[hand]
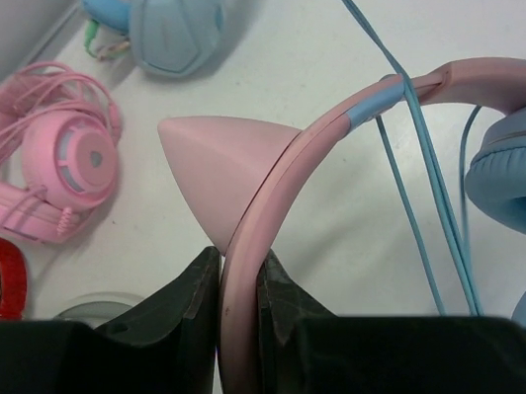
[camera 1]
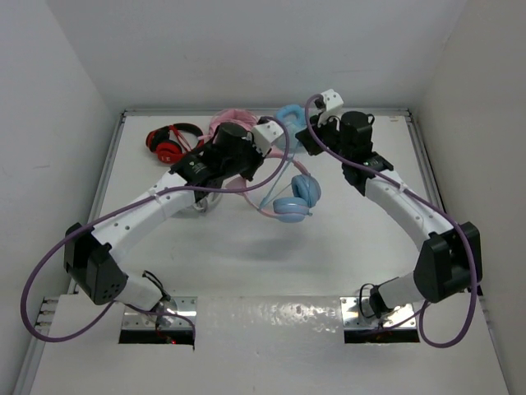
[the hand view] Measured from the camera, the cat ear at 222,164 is 12.4 centimeters away.
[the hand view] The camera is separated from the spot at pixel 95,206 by 43.2 centimeters.
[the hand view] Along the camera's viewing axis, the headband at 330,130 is 12.2 centimeters out.
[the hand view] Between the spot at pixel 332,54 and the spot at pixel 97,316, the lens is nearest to the spot at pixel 97,316.
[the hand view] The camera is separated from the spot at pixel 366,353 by 3.2 centimeters.
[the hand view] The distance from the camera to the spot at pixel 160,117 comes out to 44.4 centimeters.
